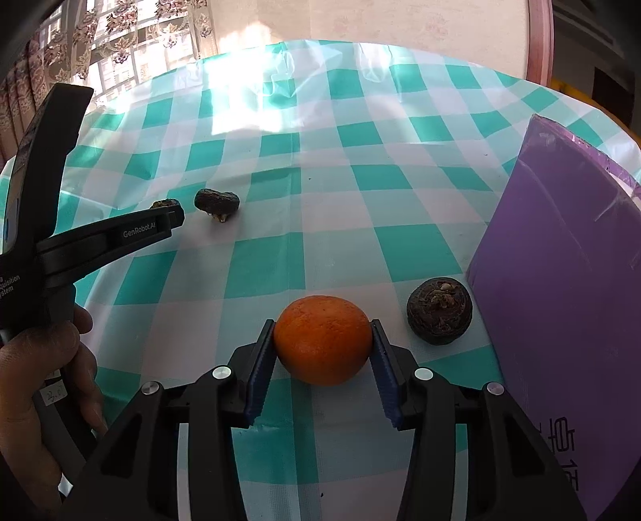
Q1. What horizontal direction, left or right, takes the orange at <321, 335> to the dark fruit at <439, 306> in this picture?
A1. Right

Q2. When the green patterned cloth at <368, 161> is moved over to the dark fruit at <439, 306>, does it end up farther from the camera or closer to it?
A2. Closer

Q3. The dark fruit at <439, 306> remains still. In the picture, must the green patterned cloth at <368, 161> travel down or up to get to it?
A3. Down

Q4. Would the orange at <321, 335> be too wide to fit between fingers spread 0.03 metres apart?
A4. Yes

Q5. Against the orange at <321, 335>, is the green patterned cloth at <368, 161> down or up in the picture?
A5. Up

